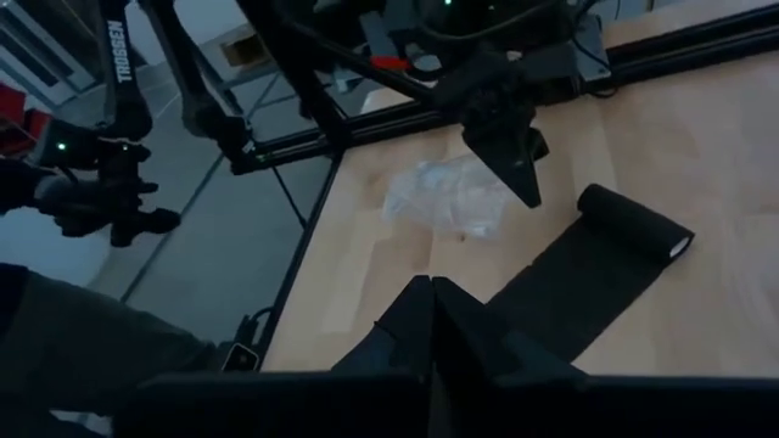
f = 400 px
**Question:** For a 20 mm opening, is the roll at 633,225 narrow enough? Answer yes or no.
**Answer:** no

**Question:** What's the camera's distance to the roll at 633,225 (millimetres)?
**Answer:** 376

